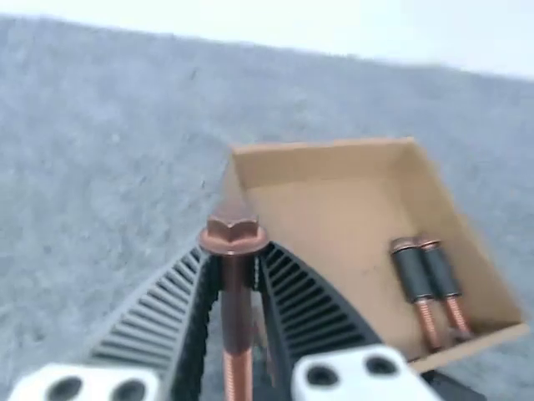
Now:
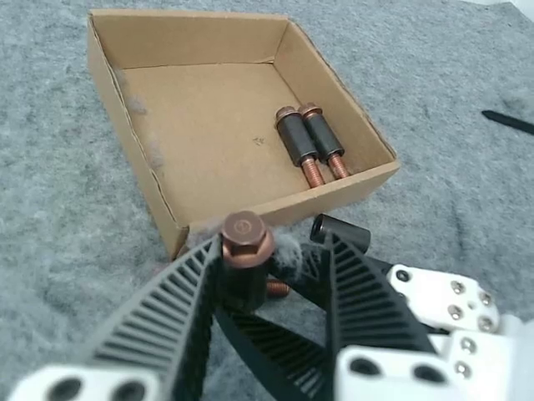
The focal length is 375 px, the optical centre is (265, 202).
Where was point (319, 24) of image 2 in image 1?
[438, 130]
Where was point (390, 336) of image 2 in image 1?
on the gripper
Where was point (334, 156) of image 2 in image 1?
[450, 298]
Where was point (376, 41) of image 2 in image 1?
[501, 149]
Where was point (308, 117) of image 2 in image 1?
[425, 249]
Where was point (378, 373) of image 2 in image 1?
on the gripper
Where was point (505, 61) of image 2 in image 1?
out of view
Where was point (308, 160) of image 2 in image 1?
[422, 302]
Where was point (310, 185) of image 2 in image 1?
[423, 333]
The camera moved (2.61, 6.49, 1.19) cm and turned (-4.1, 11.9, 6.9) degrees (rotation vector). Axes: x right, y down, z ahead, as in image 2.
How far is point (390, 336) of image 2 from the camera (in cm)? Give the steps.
Match in image 1: it moves with the camera, so can't triangulate
Depth by eye ~ 8.2 cm
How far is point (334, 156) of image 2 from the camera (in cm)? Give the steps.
Match in image 1: (450, 298)
Lens distortion: small
Without the rotation = (450, 298) rotated by (4.1, -11.9, -6.9) degrees = (367, 247)
Parallax in y = 247 - 156 = 91 px
Pixels from centre = 247 - 202 = 45 px
Depth = (focal length * move down - pixels from centre * move ahead) / parallax = (375 * 6.49 - 45 * 1.19) / 91 = (2433.75 - 53.55) / 91 = 2380.2 / 91 = 26.2 cm
